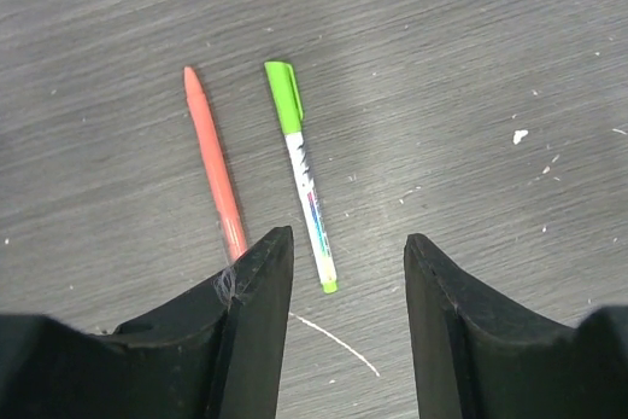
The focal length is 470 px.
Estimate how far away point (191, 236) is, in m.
0.286
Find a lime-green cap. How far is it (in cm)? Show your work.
Location: (280, 73)
Edge pixels: (277, 61), (297, 132)
Size in the image = √((297 - 277)² + (132 - 61)²) = 74 px
Real size ≈ 4.1 cm
Distance from the camera = focal length × real size / size in the image = 470 × 4.1 / 74 = 26.0 cm
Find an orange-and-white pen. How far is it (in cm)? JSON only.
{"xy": [223, 196], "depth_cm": 27.4}
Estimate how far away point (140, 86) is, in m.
0.269
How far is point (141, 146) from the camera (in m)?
0.275
